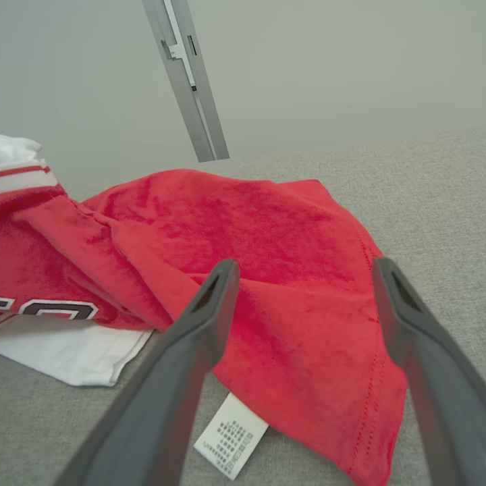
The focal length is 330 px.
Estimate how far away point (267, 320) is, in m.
0.182
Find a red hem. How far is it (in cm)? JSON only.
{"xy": [384, 405], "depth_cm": 15.3}
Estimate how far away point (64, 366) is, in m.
0.210
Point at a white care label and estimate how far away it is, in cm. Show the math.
Location: (229, 435)
Opposite edges: (209, 422), (252, 451)
Size in pixels = √((252 - 209)² + (451 - 422)²) = 52 px
Real size ≈ 2.7 cm
Depth = focal length × real size / size in pixels = 330 × 2.7 / 52 = 17.1 cm
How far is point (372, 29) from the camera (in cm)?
63.0
